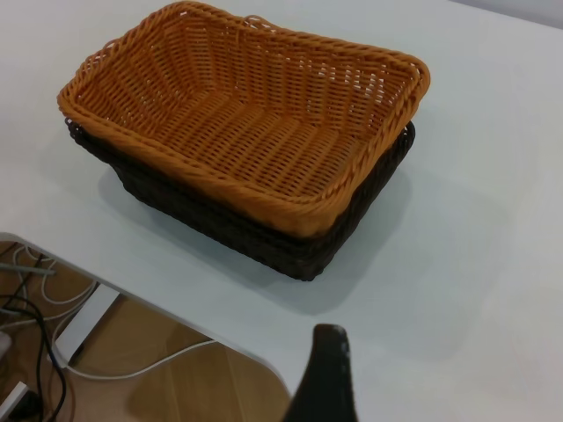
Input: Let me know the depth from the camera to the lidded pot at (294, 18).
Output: lidded pot not found
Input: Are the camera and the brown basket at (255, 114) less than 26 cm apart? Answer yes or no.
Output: no
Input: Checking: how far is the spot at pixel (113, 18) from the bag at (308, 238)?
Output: not found
